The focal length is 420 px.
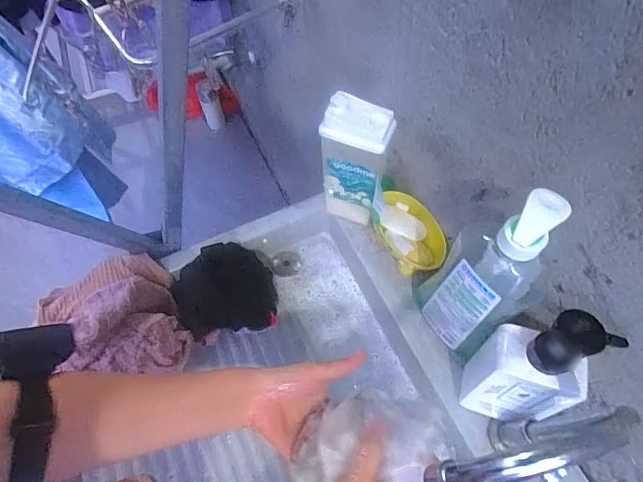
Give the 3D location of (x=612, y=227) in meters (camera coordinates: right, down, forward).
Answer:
(0.219, -0.010, 0.315)

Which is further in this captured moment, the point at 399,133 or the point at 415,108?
the point at 399,133

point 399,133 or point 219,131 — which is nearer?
point 399,133

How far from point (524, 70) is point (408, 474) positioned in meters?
0.339

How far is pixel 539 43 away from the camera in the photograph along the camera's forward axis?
1.030 ft

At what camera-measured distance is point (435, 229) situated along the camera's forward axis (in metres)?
0.597

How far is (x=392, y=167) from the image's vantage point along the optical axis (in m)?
0.630

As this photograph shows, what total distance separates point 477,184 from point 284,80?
2.987 feet

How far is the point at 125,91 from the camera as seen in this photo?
5.903 feet

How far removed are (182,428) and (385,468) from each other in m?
0.184

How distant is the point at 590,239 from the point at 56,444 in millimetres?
449

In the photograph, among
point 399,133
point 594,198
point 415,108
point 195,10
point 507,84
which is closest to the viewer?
point 594,198

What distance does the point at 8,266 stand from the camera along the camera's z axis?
1.615 meters

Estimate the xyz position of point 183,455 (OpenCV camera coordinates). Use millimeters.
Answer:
(-169, 262, 510)

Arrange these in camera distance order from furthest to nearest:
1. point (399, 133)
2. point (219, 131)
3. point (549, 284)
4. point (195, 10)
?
1. point (219, 131)
2. point (195, 10)
3. point (399, 133)
4. point (549, 284)

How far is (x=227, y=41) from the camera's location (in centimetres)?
114.0

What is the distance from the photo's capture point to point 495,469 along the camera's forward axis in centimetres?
24.8

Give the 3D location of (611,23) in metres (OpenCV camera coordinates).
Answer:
(0.181, -0.136, 0.260)

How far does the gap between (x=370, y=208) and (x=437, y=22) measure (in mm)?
238

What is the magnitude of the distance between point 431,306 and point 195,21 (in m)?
1.020

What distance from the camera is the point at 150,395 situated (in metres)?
0.372

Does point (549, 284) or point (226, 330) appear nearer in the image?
point (549, 284)

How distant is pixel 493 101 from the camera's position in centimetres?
38.1
